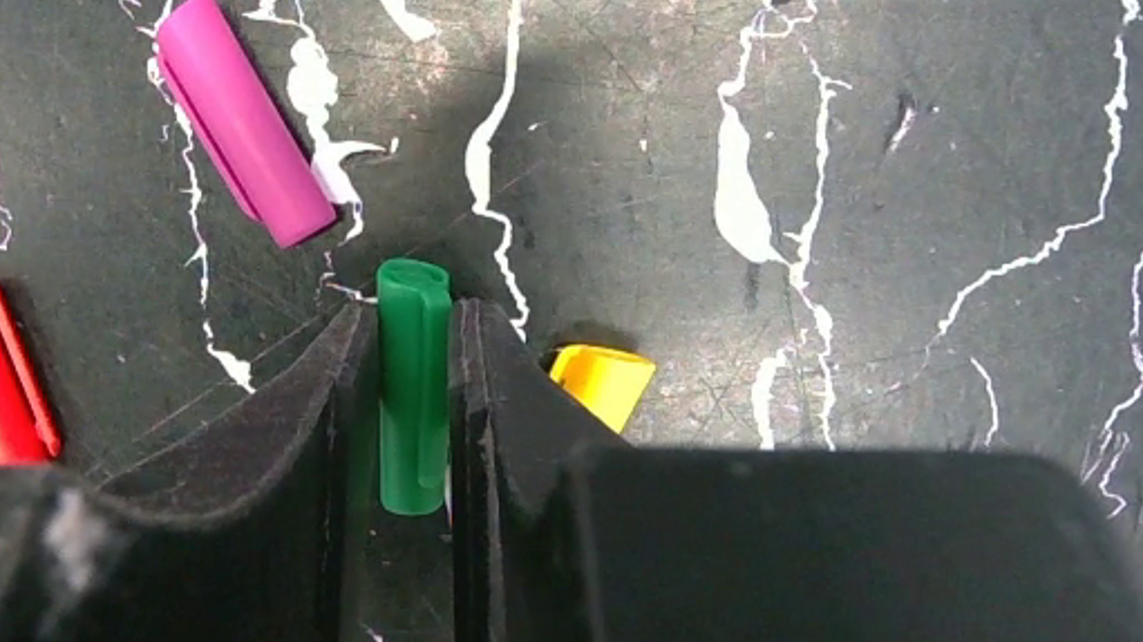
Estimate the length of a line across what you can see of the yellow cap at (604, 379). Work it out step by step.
True size ≈ 1.5 cm
Opposite edges: (558, 354), (638, 398)
Apparent size = √((638 − 558)² + (398 − 354)²) = 91 px
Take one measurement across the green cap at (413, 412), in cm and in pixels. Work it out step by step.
True size ≈ 4.2 cm
Opposite edges: (413, 262), (413, 513)
Apparent size = 513 − 262 = 251 px
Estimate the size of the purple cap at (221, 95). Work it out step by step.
True size ≈ 4.1 cm
Opposite edges: (172, 11), (305, 237)
Apparent size = √((305 − 172)² + (237 − 11)²) = 262 px
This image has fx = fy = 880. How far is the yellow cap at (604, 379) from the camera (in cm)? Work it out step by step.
Distance = focal length × true size / apparent size = 880 × 1.5 / 91 = 14.5 cm
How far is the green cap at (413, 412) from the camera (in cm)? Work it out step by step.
Distance = focal length × true size / apparent size = 880 × 4.2 / 251 = 14.7 cm
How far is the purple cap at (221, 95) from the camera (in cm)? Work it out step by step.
Distance = focal length × true size / apparent size = 880 × 4.1 / 262 = 13.8 cm
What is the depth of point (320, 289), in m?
0.153
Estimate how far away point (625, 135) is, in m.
0.148
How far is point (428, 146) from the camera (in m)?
0.149
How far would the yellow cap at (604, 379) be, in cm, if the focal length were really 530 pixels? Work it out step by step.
Distance = focal length × true size / apparent size = 530 × 1.5 / 91 = 8.7 cm
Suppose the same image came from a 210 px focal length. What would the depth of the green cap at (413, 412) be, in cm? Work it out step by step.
Distance = focal length × true size / apparent size = 210 × 4.2 / 251 = 3.5 cm
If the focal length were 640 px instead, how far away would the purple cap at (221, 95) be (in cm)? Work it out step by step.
Distance = focal length × true size / apparent size = 640 × 4.1 / 262 = 10.0 cm
